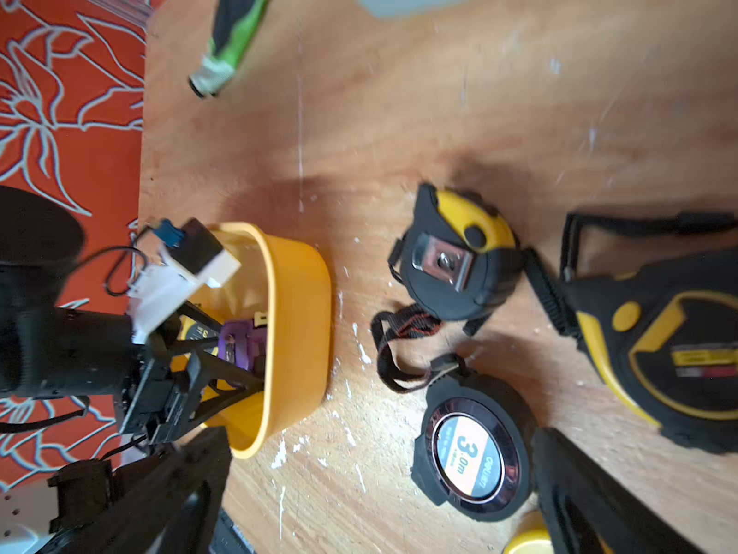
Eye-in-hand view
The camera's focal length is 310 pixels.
How far is it, along the gripper's heading, from the fingertips to the black strap near (411, 322)? I need it in inches.
Answer:
3.8
Determine the left-right offset of the tape measure near (470, 470) from the fingertips. I need it in inches. Count right as positive.
Answer:
1.6
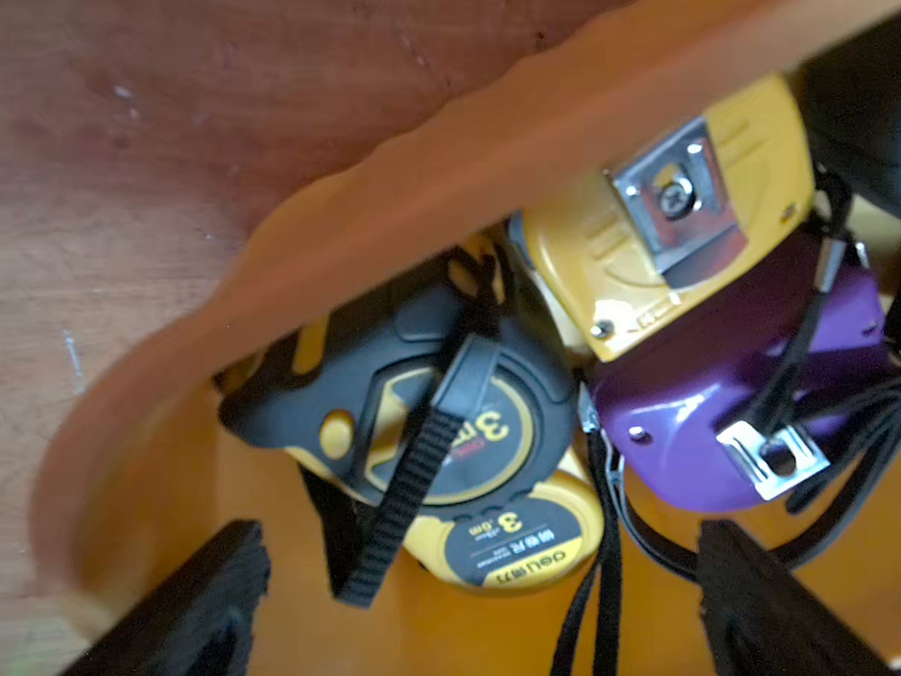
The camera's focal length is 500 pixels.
How far is it, along the gripper's heading, from the fingertips to the black strap near (609, 550)? I need it in inches.
Answer:
1.1
Determine the left-right offset of the black strap near (609, 550) from the fingertips. I need it in inches. Positive means right.
Answer:
1.6
